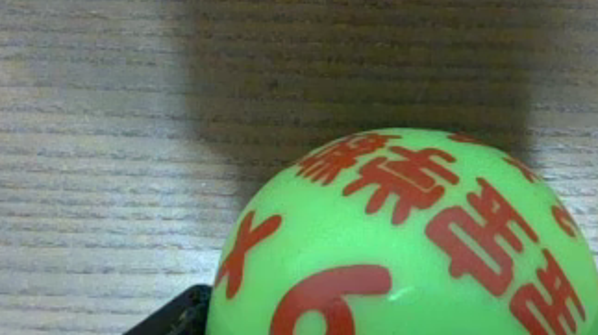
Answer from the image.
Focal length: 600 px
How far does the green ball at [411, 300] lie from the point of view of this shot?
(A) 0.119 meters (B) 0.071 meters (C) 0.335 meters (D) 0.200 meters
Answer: (B) 0.071 meters
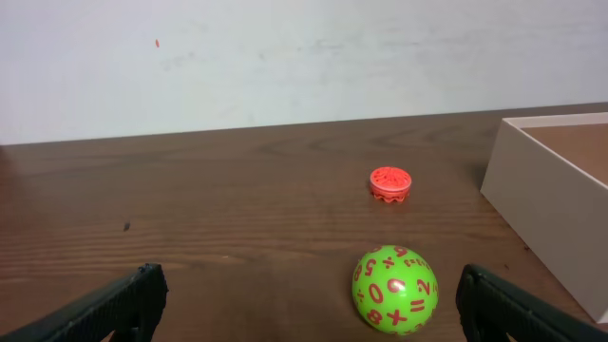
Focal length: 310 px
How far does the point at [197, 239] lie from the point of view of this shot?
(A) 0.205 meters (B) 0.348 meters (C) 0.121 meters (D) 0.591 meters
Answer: (B) 0.348 meters
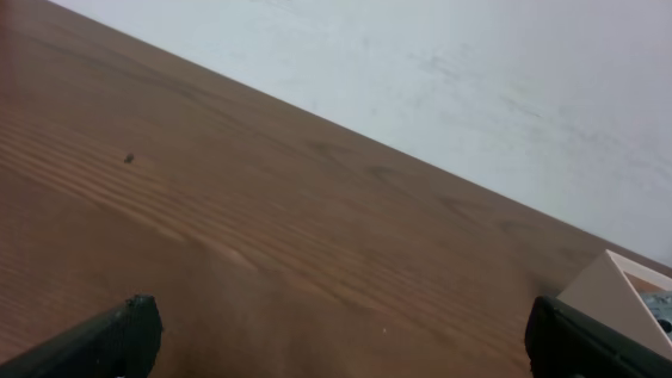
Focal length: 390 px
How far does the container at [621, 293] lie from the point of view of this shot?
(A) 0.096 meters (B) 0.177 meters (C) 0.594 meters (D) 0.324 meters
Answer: (D) 0.324 meters
